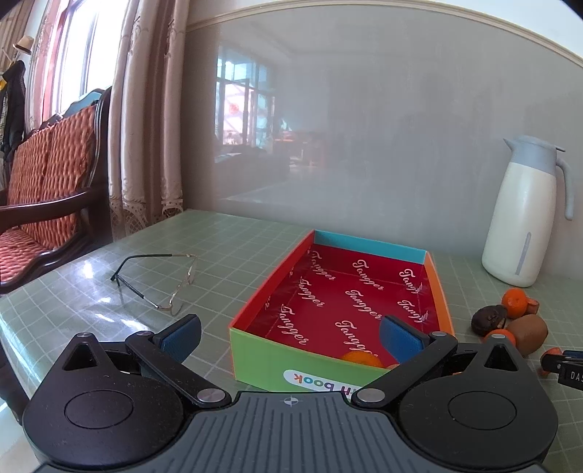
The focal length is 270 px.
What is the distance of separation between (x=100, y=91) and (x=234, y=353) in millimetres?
943

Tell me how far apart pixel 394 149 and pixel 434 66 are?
0.203 m

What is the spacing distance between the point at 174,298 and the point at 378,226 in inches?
16.49

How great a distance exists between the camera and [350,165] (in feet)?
1.728

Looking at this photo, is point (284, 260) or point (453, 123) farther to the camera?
point (453, 123)

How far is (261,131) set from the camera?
0.569 meters

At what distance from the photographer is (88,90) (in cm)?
86.1

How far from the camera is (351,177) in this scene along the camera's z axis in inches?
21.01

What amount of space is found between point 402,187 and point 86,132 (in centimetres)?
87.2

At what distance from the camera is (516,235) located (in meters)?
0.334

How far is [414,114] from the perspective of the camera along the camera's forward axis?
44.1 centimetres

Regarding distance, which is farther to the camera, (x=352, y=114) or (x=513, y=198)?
(x=352, y=114)

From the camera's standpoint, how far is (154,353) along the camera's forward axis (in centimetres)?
7.8

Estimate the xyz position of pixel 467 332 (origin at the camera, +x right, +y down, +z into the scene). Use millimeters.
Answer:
(202, 93, 257)

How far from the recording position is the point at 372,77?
444 millimetres

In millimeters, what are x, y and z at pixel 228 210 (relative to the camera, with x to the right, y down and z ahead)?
(-158, -104, 670)

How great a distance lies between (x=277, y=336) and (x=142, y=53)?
68.1 cm

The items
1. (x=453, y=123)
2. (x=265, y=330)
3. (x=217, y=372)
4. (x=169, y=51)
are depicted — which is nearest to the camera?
(x=217, y=372)

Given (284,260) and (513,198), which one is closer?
(284,260)

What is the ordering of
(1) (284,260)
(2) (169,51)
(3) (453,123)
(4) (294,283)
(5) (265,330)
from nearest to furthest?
(5) (265,330)
(1) (284,260)
(4) (294,283)
(3) (453,123)
(2) (169,51)

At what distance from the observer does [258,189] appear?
619mm

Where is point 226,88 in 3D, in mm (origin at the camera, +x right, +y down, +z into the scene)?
(-156, -394, 557)

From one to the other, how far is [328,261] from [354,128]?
29.6 cm
